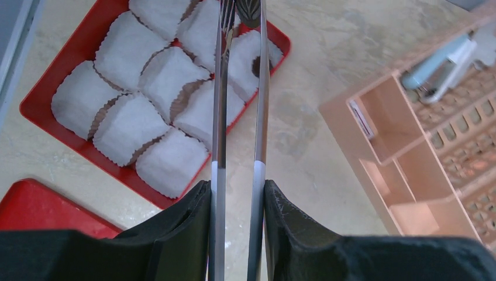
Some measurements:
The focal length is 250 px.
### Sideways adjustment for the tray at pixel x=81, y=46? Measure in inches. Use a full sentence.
The side-to-side move that centers the gripper on the tray at pixel x=81, y=46 is 8in to the left.

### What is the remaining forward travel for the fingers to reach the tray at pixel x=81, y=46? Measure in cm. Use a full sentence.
For the fingertips to be even with the tray at pixel x=81, y=46, the arm must advance 20cm.

